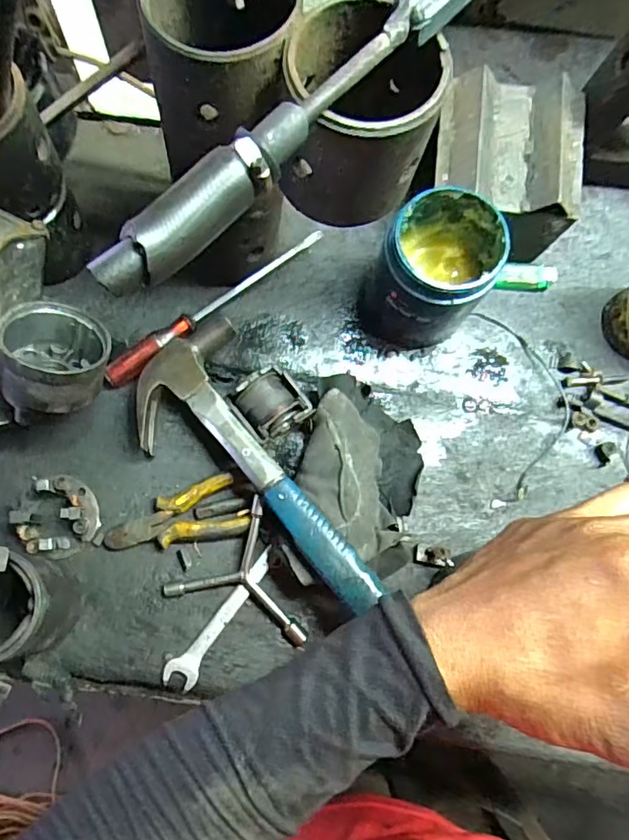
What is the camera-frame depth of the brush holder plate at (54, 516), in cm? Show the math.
Edge pixels: (8, 516), (100, 516)
Actual span across the line of sight ≈ 7.9 cm
Apparent span = 100 - 8 = 92 px
Focal length ≈ 540 px
Depth = focal length × actual span / apparent span = 540 × 7.9 / 92 = 46.4 cm
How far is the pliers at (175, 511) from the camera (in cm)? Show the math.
Edge pixels: (102, 540), (247, 511)
Actual span across the line of sight ≈ 12.8 cm
Apparent span = √((247 - 102)² + (540 - 511)²) = 148 px
Depth = focal length × actual span / apparent span = 540 × 12.8 / 148 = 46.7 cm
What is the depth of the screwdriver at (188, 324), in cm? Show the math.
Edge pixels: (109, 386), (319, 230)
Actual span across the line of sight ≈ 23.8 cm
Apparent span = √((319 - 109)² + (386 - 230)²) = 262 px
Depth = focal length × actual span / apparent span = 540 × 23.8 / 262 = 49.1 cm
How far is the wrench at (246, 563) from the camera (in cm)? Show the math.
Edge pixels: (254, 495), (298, 647)
Actual span across the line of sight ≈ 13.3 cm
Apparent span = √((298 - 254)² + (647 - 495)²) = 158 px
Depth = focal length × actual span / apparent span = 540 × 13.3 / 158 = 45.5 cm
